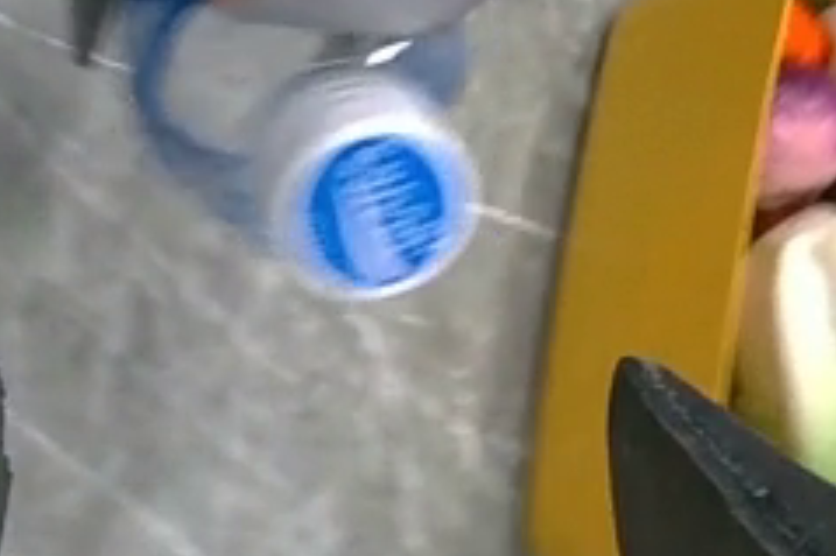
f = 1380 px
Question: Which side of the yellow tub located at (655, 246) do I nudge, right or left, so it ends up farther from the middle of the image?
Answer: left

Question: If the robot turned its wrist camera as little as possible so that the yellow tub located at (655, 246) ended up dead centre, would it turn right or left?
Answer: right

